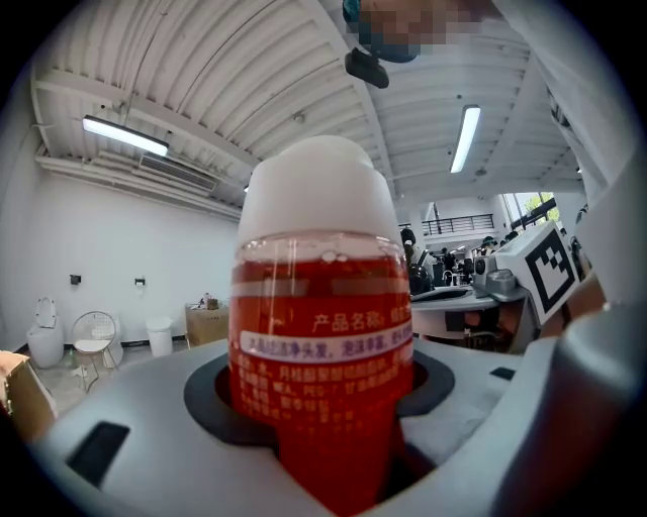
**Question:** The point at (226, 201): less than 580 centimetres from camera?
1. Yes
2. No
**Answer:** 1. Yes

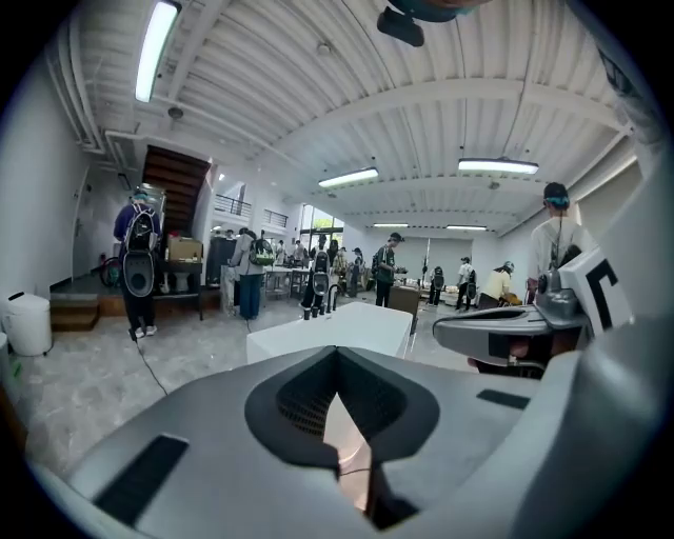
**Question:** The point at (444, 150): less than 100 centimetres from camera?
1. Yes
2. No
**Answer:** 2. No

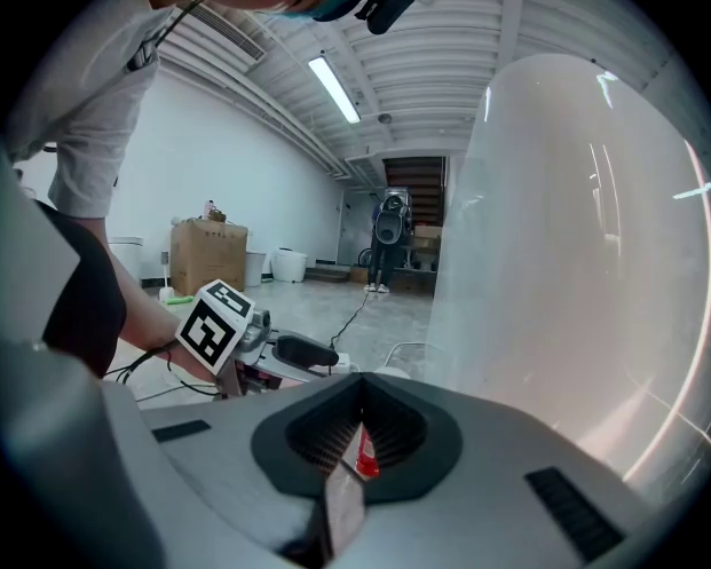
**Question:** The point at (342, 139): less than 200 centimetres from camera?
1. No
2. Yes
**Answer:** 1. No

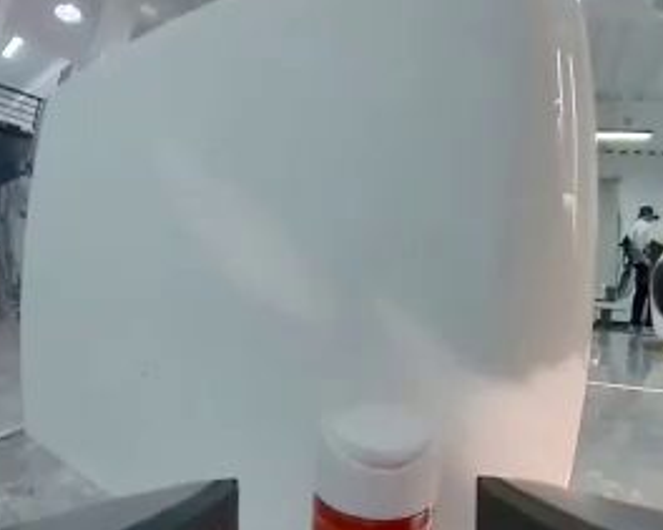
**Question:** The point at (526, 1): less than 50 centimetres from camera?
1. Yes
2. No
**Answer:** 1. Yes

